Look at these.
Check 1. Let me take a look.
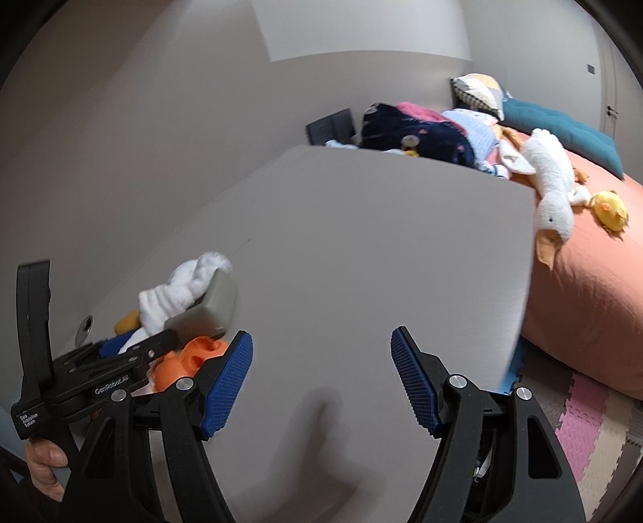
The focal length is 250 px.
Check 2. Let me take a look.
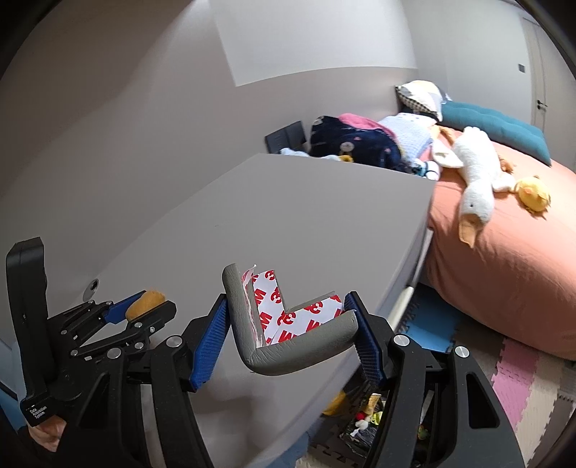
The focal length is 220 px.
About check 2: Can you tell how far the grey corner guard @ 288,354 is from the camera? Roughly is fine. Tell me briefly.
The camera is 8 cm from the grey corner guard @ 288,354.
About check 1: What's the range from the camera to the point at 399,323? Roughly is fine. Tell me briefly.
Estimated at 18 cm.
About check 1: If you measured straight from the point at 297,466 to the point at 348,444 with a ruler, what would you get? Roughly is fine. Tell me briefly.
Straight line: 4 cm.
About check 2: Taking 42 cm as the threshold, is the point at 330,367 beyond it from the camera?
No
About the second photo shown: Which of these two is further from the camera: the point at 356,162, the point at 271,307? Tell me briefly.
It would be the point at 356,162.
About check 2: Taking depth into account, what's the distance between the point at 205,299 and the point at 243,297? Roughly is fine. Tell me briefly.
It comes to 18 cm.
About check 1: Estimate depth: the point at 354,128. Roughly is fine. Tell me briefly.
It's roughly 62 cm from the lens.
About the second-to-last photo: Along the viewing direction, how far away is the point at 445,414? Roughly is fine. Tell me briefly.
The depth is 6 cm.
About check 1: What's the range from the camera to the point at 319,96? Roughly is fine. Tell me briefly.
It's roughly 50 cm from the lens.
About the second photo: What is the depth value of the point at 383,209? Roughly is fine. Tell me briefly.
Depth: 31 cm.
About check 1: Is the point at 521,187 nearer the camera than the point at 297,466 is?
No
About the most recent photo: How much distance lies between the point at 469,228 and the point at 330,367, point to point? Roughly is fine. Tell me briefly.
Best guess: 67 cm.
